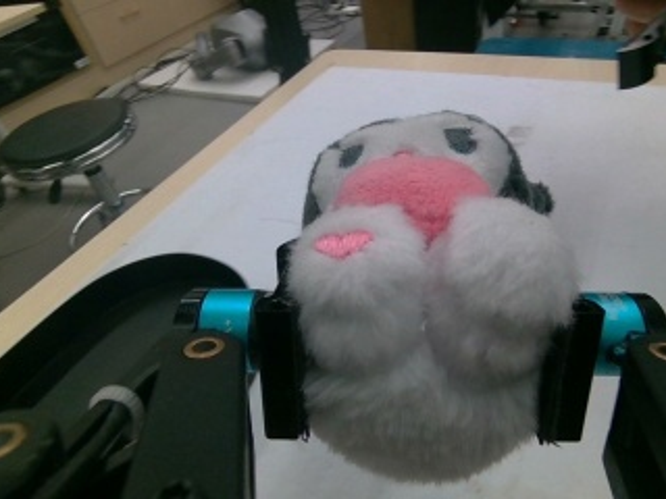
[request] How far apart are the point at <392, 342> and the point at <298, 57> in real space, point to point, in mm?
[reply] About 1531 mm apart.
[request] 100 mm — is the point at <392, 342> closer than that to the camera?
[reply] yes
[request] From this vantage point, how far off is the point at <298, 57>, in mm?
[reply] 1455 mm or so.
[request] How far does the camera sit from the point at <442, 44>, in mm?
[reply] 2140 mm, roughly.
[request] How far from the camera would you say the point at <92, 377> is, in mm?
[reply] 314 mm or so.
